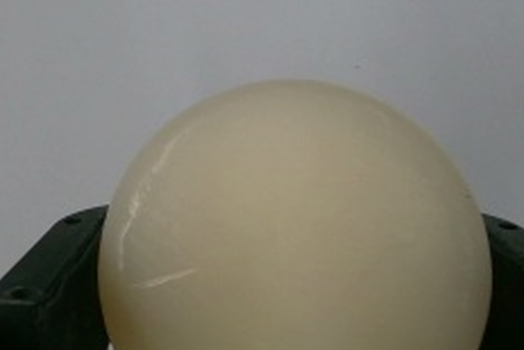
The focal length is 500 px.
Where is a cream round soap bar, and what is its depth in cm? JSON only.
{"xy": [296, 260], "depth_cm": 6.9}
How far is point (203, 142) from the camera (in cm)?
7.4
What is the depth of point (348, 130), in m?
0.07
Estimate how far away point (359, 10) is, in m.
0.17
